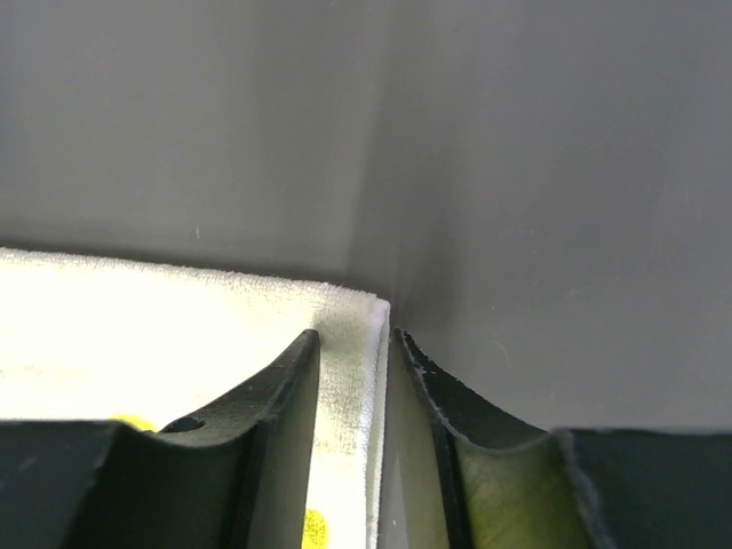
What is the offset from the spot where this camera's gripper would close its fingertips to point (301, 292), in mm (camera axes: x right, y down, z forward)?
(-18, -15, 2)

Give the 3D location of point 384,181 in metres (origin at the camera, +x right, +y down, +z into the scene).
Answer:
(0.006, -0.031, 0.143)

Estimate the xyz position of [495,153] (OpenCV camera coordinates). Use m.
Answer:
(0.039, -0.038, 0.135)

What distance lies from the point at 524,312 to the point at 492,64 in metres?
0.077

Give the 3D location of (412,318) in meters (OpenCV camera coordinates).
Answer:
(0.016, 0.014, 0.153)

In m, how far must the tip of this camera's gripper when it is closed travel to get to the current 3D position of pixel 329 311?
0.012

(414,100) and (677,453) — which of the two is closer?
(677,453)

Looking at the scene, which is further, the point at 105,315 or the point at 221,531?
the point at 105,315

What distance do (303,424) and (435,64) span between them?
0.350ft

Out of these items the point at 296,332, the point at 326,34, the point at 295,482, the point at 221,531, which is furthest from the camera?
the point at 296,332

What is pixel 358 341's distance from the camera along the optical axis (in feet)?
0.497

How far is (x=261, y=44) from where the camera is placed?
0.138m

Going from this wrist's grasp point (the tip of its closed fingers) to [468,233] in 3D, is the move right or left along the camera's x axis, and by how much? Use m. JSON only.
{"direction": "right", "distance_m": 0.036}

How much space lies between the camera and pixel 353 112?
5.47 inches

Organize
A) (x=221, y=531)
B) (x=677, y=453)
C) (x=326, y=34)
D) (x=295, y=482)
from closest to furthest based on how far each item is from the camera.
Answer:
(x=677, y=453) → (x=221, y=531) → (x=295, y=482) → (x=326, y=34)

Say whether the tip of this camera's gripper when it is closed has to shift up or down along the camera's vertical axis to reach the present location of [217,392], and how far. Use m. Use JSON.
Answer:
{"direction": "down", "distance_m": 0.023}

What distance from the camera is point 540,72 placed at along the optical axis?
0.127 meters

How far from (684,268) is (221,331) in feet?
0.498

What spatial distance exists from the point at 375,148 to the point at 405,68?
2.5cm

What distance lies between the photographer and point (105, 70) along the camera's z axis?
149 mm

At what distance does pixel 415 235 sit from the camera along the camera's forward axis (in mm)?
146

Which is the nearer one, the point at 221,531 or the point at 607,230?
the point at 221,531

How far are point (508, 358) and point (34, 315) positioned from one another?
180mm

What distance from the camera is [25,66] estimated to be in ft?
0.503

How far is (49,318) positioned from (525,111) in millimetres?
187

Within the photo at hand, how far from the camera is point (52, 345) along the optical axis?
17.6 cm

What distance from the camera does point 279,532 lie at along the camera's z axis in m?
0.079
